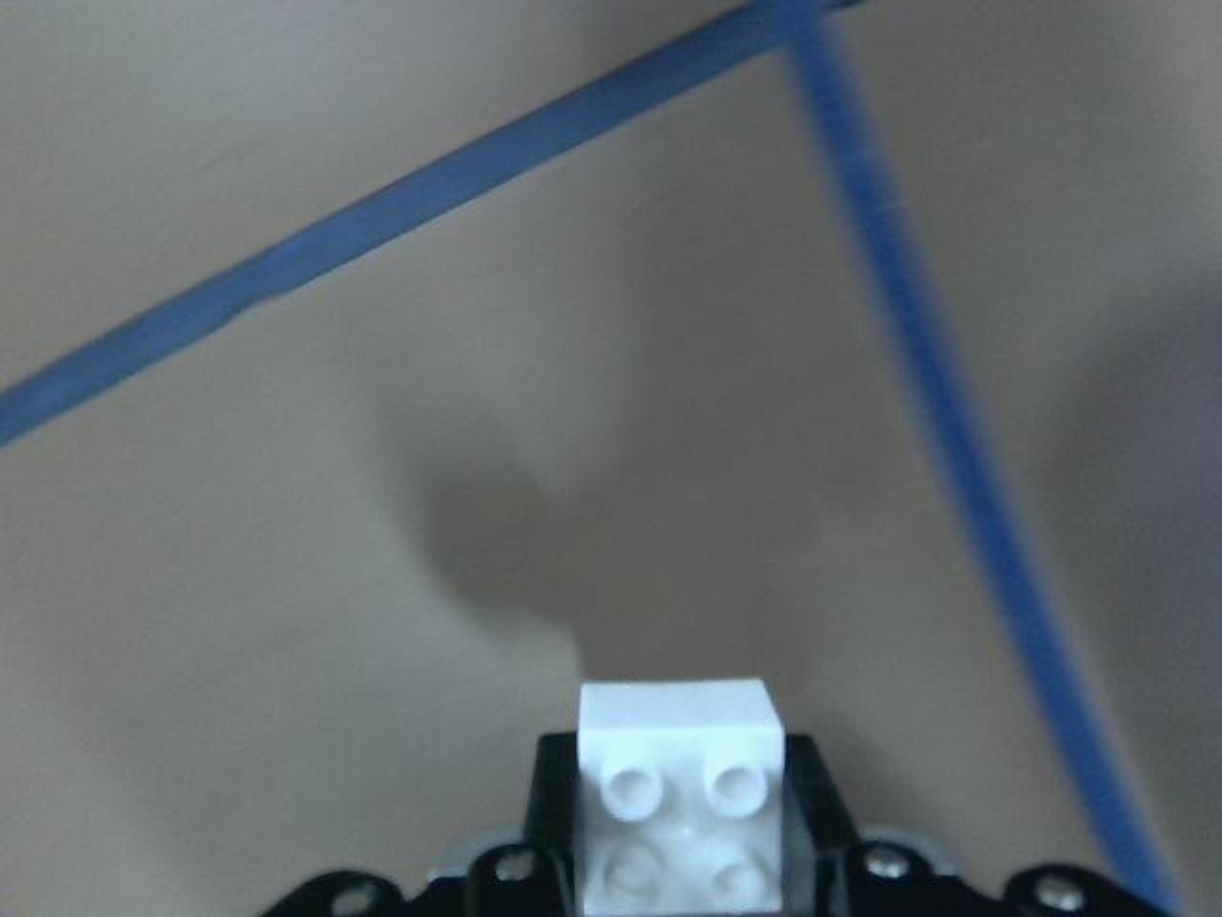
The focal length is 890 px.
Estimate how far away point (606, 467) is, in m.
0.194
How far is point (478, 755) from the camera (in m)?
0.203
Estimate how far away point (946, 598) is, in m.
0.196
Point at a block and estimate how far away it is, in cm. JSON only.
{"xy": [680, 759], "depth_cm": 14.1}
